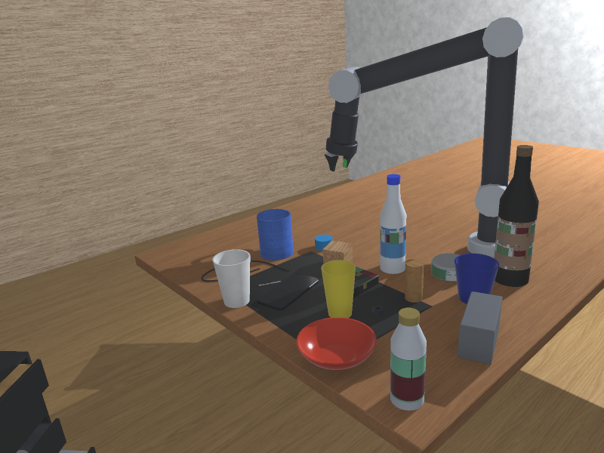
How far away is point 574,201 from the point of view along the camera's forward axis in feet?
4.999

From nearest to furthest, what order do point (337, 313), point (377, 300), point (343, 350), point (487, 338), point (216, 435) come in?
point (487, 338) < point (343, 350) < point (337, 313) < point (377, 300) < point (216, 435)

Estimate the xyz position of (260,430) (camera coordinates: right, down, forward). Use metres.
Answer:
(-0.170, 0.828, 1.982)

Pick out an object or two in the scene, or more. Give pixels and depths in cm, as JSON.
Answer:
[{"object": "mug", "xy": [275, 234], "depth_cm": 123.4}, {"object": "can", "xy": [444, 267], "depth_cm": 109.5}, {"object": "cap", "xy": [322, 241], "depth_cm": 128.6}, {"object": "cylinder", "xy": [414, 280], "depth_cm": 101.1}]

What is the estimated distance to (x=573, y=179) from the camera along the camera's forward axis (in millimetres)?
1723

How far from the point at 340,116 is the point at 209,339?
172.8 cm

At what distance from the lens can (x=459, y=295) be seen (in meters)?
1.025

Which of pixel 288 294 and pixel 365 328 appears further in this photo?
pixel 288 294

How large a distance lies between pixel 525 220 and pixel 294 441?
1346mm

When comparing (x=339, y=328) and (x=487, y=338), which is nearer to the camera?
(x=487, y=338)

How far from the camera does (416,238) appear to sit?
1.332m

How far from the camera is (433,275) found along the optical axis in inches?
44.29

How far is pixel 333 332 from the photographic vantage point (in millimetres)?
923

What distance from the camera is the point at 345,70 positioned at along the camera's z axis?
1170 millimetres

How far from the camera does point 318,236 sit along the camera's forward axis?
1.317 metres

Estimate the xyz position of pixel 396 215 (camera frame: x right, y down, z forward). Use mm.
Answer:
(214, -25, 1102)

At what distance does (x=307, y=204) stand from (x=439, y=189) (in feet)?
1.539

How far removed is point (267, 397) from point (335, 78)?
4.916 ft
